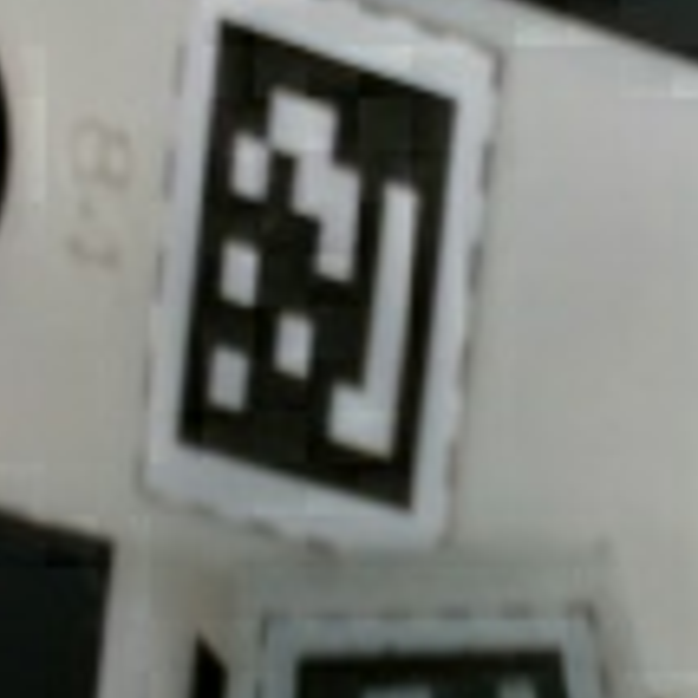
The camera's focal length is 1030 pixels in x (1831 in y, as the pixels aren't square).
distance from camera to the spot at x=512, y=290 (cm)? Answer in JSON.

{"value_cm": 8.7}

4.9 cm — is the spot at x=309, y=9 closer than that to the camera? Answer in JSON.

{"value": false}

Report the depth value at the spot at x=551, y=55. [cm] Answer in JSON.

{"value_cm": 8.7}

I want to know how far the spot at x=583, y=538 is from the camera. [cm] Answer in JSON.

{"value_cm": 8.9}

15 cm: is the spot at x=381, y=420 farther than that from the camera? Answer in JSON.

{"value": false}

